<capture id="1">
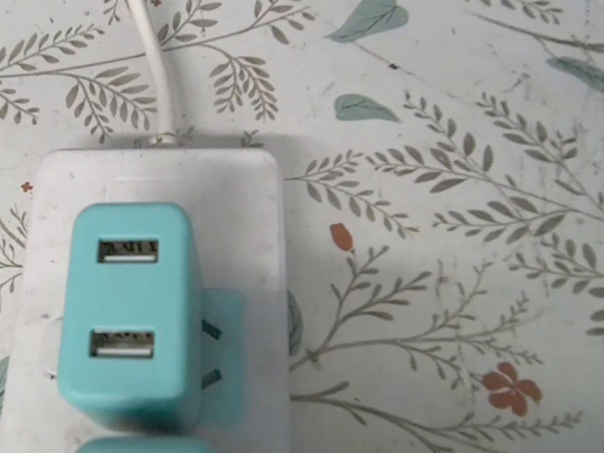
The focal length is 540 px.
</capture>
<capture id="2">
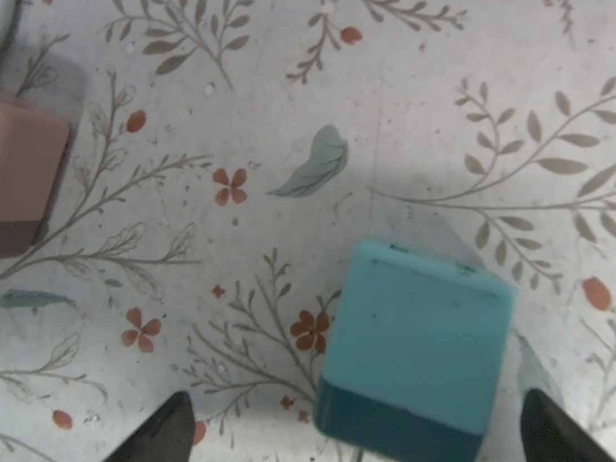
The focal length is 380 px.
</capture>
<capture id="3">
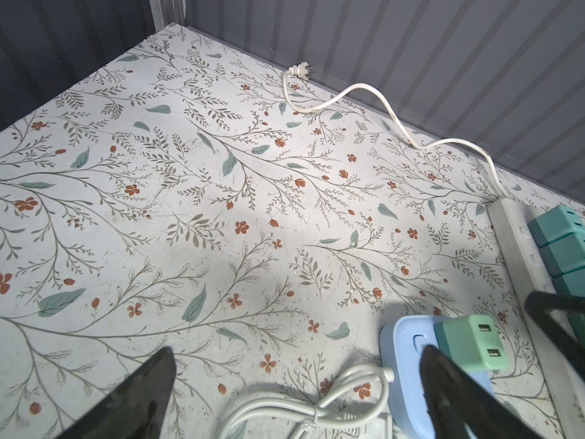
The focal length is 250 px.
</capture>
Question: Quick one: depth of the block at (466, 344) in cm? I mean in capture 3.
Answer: About 21.1 cm from the camera.

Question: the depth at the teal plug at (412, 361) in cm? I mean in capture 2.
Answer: Looks like 9.2 cm.

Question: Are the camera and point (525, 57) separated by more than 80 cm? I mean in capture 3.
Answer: no

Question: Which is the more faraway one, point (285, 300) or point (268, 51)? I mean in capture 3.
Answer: Looks like point (268, 51).

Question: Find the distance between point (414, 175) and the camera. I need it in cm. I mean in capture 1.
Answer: Roughly 20.7 cm from the viewpoint.

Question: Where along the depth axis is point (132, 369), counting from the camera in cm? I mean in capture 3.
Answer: It's roughly 20.4 cm from the lens.

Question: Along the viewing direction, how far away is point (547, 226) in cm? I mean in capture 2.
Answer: It's about 10.0 cm away.

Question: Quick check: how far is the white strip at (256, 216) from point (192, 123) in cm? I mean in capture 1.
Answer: Roughly 6.1 cm.

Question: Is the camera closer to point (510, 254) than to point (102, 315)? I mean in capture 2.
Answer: yes

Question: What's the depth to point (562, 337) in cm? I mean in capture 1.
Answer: It's 19.4 cm away.

